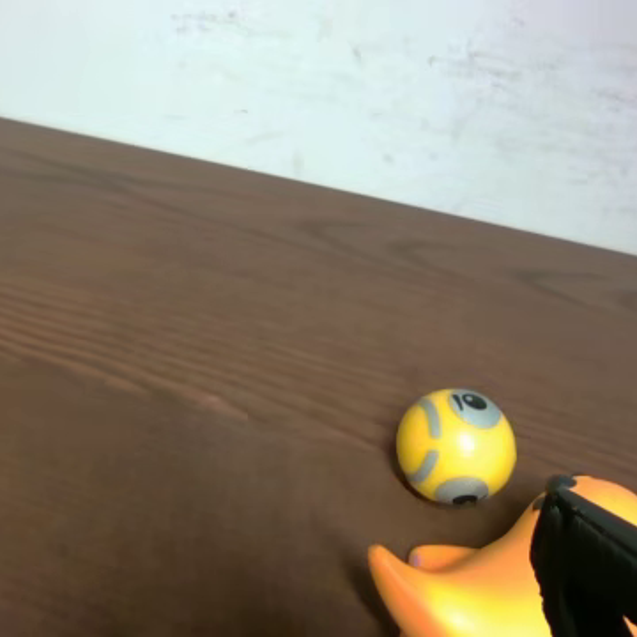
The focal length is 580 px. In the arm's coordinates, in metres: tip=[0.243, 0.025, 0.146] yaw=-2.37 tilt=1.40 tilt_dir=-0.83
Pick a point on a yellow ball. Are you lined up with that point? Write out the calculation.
Yellow ball: at (453, 432)
Spot straight below the gripper: below the picture
Gap right in the picture: about 0.116 m
Gap up in the picture: about 0.132 m
Picture right, in the arm's axes = (cos(yaw), sin(yaw)) = (cos(-2.37), sin(-2.37)) = (-0.717, -0.697)
Picture up, in the arm's axes = (-sin(yaw), cos(yaw)) = (0.697, -0.717)
Move = gap right * picture right + gap up * picture up = 0.116 * (-0.717, -0.697) + 0.132 * (0.697, -0.717) = (0.009, -0.175) m
Goal = tip + move = (0.243, 0.025) + (0.009, -0.175) = (0.252, -0.150) m
Length of the move = sqrt(0.009^2 + (-0.175)^2) = 0.175 m
Lined up (within 0.02 m)? 0.175 >= 0.02, so no
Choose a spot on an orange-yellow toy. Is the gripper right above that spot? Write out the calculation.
Orange-yellow toy: at (466, 591)
Spot straight below the gripper: below the picture
Gap right in the picture: about 0.094 m
Gap up in the picture: about 0.049 m
Picture right, in the arm's axes = (cos(yaw), sin(yaw)) = (cos(-2.37), sin(-2.37)) = (-0.717, -0.697)
Picture up, in the arm's axes = (-sin(yaw), cos(yaw)) = (0.697, -0.717)
Move = gap right * picture right + gap up * picture up = 0.094 * (-0.717, -0.697) + 0.049 * (0.697, -0.717) = (-0.033, -0.101) m
Goal = tip + move = (0.243, 0.025) + (-0.033, -0.101) = (0.210, -0.076) m
Length of the move = sqrt((-0.033)^2 + (-0.101)^2) = 0.106 m
Lined up (within 0.02 m)? 0.106 >= 0.02, so no
